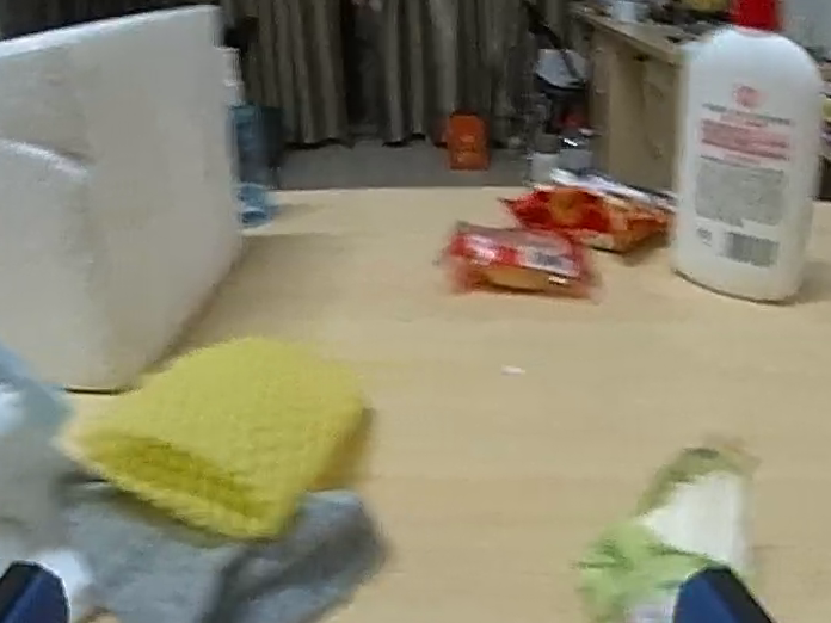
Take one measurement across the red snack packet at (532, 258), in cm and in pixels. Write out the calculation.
Actual span: about 8.1 cm
Edge pixels: (443, 255), (588, 261)
Span in pixels = sqrt((588 - 443)^2 + (261 - 255)^2) = 145 px
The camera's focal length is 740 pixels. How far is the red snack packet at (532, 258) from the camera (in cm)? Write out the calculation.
Distance = focal length * actual span / span in pixels = 740 * 8.1 / 145 = 41.3 cm
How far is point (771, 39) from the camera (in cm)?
30.2
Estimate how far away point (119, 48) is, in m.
0.282
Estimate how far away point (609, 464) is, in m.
0.260
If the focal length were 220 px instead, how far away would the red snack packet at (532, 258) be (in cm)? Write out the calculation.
Distance = focal length * actual span / span in pixels = 220 * 8.1 / 145 = 12.3 cm
